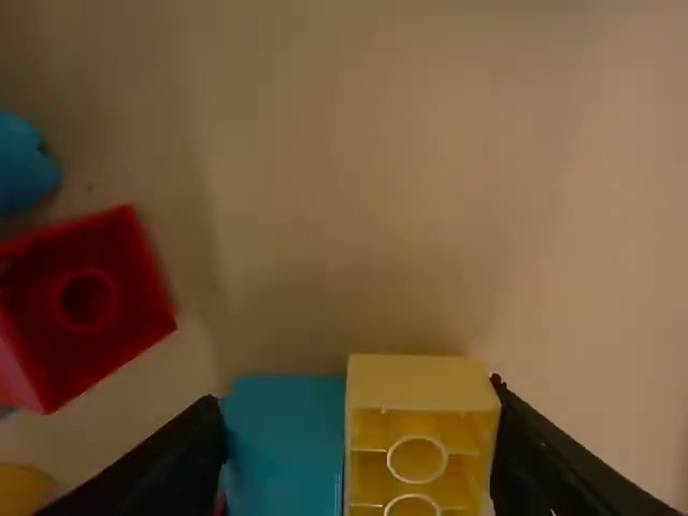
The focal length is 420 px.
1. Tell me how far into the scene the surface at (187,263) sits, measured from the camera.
4.0 in
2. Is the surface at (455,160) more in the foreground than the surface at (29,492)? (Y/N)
Y
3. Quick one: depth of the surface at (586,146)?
3.5 in
